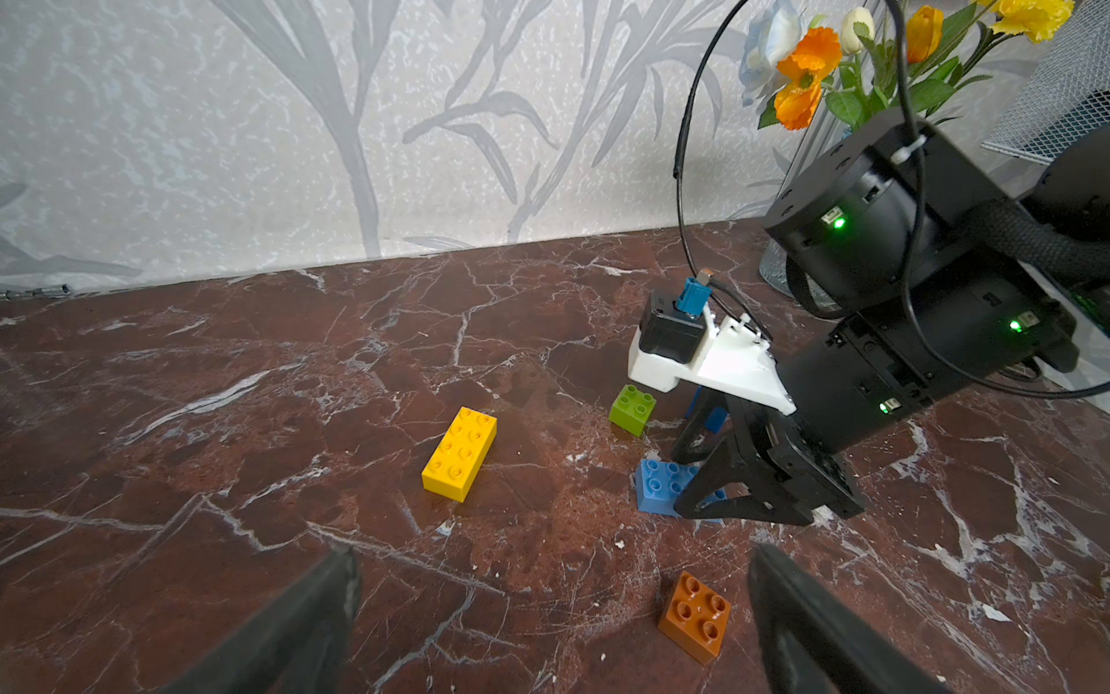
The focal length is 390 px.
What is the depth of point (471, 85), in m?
0.479
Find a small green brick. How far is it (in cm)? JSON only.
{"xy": [633, 406], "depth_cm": 34.9}
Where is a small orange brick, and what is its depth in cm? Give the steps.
Location: (695, 617)
Edge pixels: (678, 644), (715, 593)
Span in pixels = √((715 − 678)² + (644 − 593)²) = 63 px
True span ≈ 3.6 cm
Depth = focal length × true span ÷ span in pixels = 390 × 3.6 ÷ 63 = 22.3 cm
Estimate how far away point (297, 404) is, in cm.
33.1
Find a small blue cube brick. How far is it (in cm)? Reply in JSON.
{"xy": [661, 478], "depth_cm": 29.9}
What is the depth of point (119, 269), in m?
0.432
